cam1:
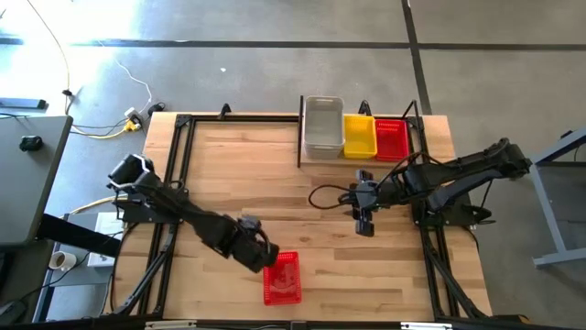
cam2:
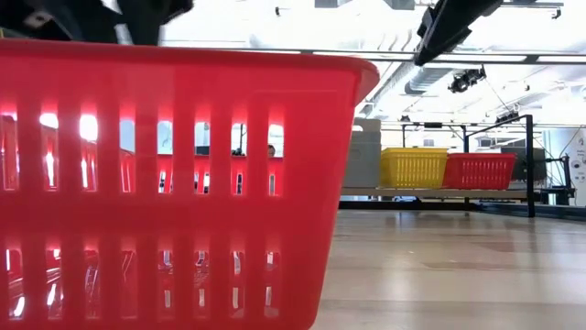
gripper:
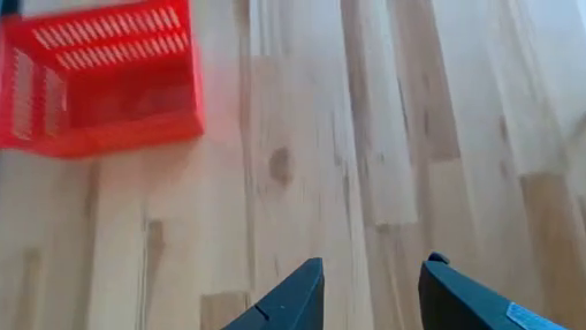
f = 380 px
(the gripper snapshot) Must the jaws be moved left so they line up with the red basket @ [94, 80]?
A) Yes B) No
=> A) Yes
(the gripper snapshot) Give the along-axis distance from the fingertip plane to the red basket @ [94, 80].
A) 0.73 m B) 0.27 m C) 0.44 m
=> B) 0.27 m
